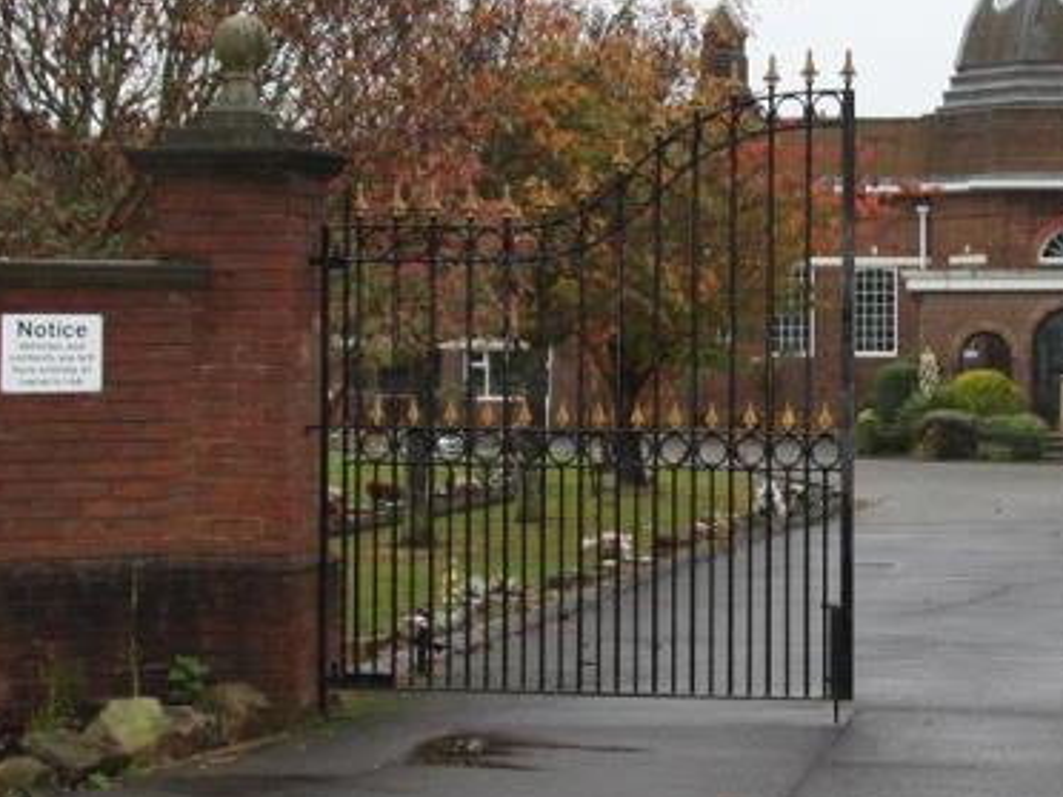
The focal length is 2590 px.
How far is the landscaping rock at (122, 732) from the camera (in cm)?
1046.1
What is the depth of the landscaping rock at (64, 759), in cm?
1003.9
